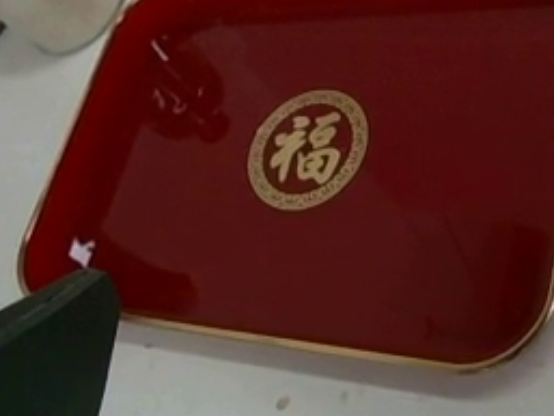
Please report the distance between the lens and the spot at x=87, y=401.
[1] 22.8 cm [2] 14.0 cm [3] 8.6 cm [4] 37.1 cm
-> [2] 14.0 cm
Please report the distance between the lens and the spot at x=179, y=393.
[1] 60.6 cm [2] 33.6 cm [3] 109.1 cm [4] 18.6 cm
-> [2] 33.6 cm
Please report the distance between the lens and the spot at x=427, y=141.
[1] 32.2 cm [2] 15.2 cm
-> [1] 32.2 cm
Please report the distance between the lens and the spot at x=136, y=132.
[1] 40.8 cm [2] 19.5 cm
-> [1] 40.8 cm
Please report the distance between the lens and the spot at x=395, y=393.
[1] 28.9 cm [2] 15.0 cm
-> [1] 28.9 cm
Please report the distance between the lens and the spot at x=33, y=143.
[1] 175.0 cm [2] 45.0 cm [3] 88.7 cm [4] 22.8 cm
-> [2] 45.0 cm
